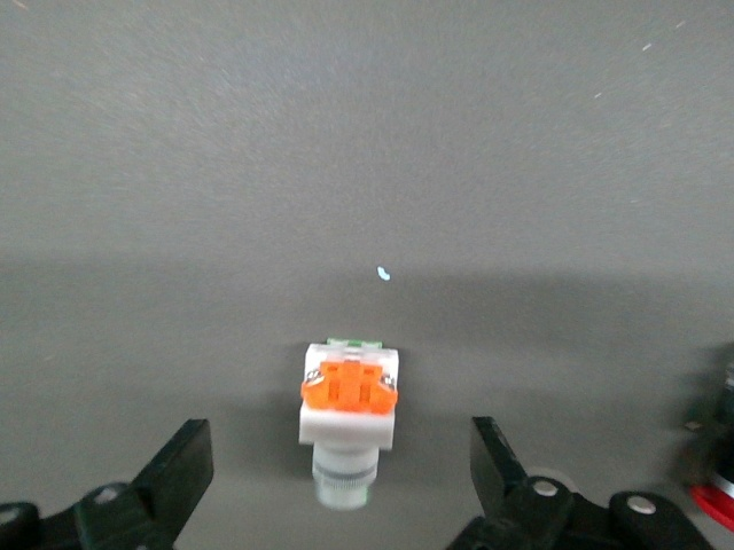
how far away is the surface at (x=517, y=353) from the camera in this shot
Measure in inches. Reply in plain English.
In camera coordinates, the surface at (x=517, y=353) has a depth of 7.8 inches.
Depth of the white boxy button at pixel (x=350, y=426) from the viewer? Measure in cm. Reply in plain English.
In camera coordinates, the white boxy button at pixel (x=350, y=426) has a depth of 17.3 centimeters.
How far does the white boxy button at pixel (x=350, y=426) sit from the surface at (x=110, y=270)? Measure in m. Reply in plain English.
The distance from the surface at (x=110, y=270) to the white boxy button at pixel (x=350, y=426) is 0.123 meters.
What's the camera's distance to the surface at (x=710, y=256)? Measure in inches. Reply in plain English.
The surface at (x=710, y=256) sits 7.4 inches from the camera.
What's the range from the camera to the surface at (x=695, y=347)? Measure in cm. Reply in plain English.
Relative to the camera, the surface at (x=695, y=347) sits at a depth of 19.6 centimeters.
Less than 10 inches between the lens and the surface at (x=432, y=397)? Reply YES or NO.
YES
